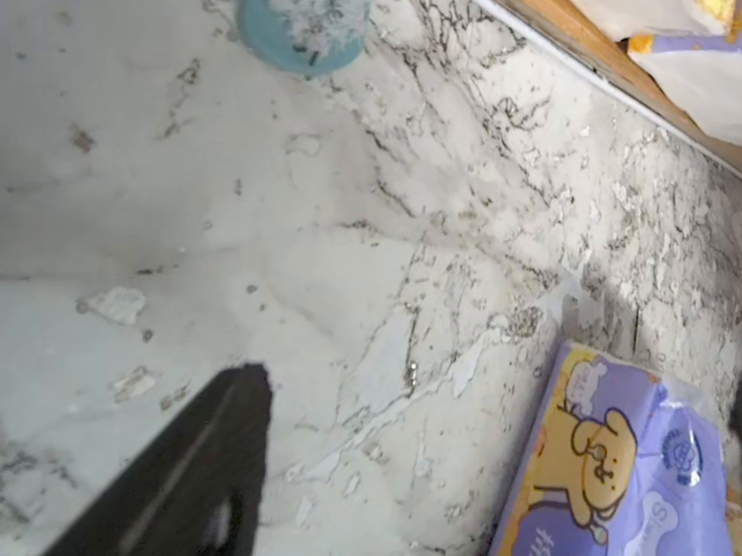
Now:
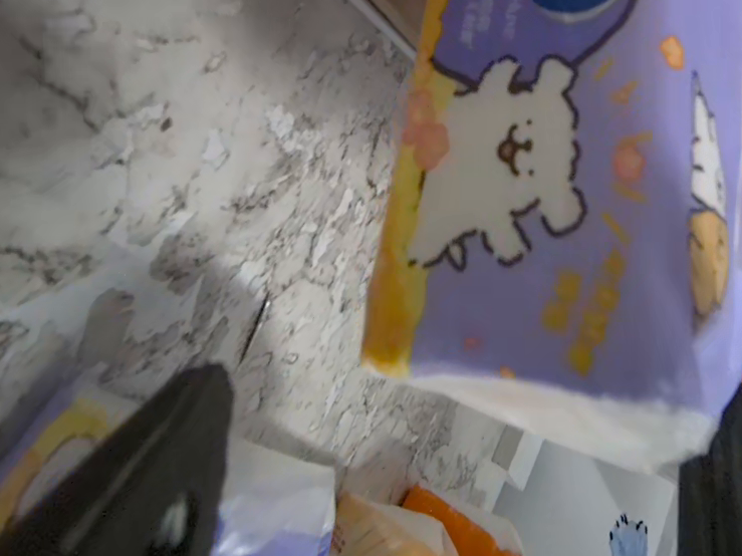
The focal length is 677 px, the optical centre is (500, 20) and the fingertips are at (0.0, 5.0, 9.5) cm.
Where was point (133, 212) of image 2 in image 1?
[568, 249]
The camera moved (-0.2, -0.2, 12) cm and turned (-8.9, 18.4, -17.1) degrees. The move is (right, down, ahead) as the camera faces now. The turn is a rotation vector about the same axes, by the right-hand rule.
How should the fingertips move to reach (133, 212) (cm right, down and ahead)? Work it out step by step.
Same point in image 1: (568, 249)
Lens distortion: small
Corrected for the turn = (568, 249) rotated by (8.9, -18.4, 17.1) degrees = (297, 120)
Shift in x = 297 - 133 = 164 px
Pixels from centre = 297 - 500 = -203 px
Depth = (focal length * move right - pixels from centre * move ahead) / shift = (677 * (-0.2) - (-203) * 12) / 164 = (-135.4 - (-2436)) / 164 = 2300.6 / 164 = 14.0 cm
Right of the camera: about -7.6 cm
Down from the camera: about 3.7 cm
From the fingertips = (right, down, depth) - fingertips = (-7.6, 3.7, 14.0) - (0.0, 5.0, 9.5) = (-7.6, -1.3, 4.5) cm
Between the fingers? no
